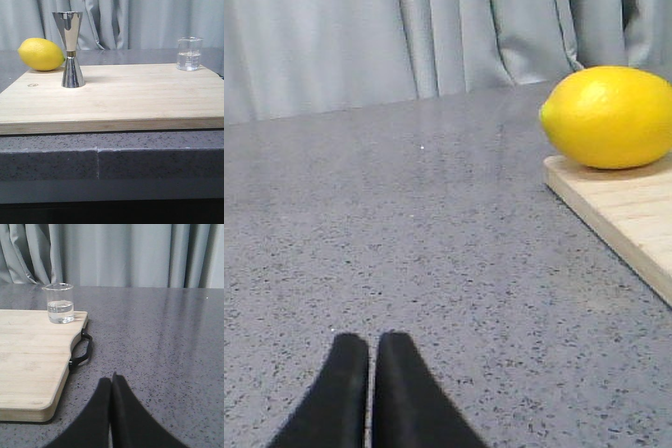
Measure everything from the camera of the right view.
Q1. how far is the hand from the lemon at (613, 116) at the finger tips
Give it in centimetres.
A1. 30.0

